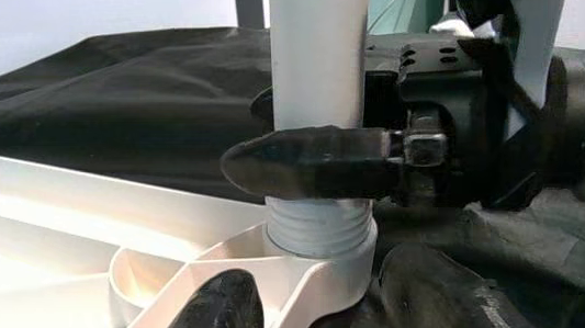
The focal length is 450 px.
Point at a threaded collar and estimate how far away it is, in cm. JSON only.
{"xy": [318, 228], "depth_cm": 18.6}
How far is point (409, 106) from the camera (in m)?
0.166
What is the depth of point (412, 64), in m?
0.172
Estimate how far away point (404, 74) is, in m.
0.167
